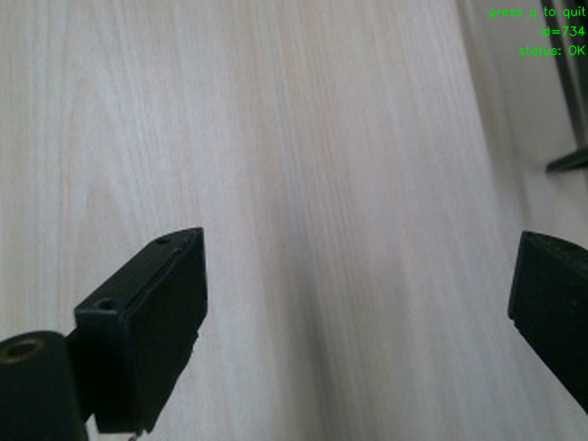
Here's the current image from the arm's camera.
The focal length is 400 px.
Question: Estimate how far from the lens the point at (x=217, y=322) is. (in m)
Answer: I'd say 0.149 meters.

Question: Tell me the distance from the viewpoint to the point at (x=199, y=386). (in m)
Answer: Roughly 0.146 meters.

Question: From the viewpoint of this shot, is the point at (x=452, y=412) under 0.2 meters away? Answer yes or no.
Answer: yes

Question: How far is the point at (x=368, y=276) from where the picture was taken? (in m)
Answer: 0.148 meters, roughly.

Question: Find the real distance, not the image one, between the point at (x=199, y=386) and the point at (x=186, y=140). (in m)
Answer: approx 0.092 meters

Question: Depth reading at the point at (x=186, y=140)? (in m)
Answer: Maybe 0.158 meters.

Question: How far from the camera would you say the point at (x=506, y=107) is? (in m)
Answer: About 0.153 meters.

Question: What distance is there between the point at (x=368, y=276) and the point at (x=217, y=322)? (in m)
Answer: Just about 0.058 meters.

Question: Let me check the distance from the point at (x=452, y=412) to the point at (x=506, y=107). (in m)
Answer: Around 0.118 meters.

